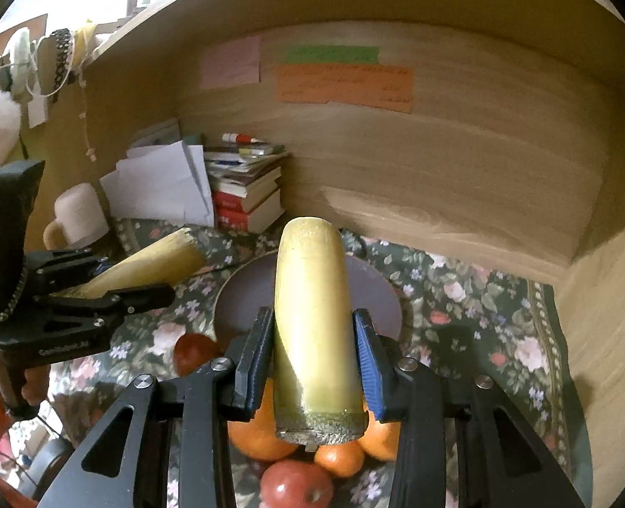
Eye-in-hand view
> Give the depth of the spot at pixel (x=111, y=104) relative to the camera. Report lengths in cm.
Depth: 29.6 centimeters.
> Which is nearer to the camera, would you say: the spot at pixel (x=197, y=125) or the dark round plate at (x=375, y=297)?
It's the dark round plate at (x=375, y=297).
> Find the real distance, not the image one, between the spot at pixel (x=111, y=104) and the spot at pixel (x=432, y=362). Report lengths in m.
Close to 0.609 meters.
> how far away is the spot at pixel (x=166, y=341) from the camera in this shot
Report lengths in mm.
That's 233 millimeters.
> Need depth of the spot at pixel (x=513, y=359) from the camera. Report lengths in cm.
20.6 centimeters.
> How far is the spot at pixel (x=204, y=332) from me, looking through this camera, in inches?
Approximately 10.1 inches.
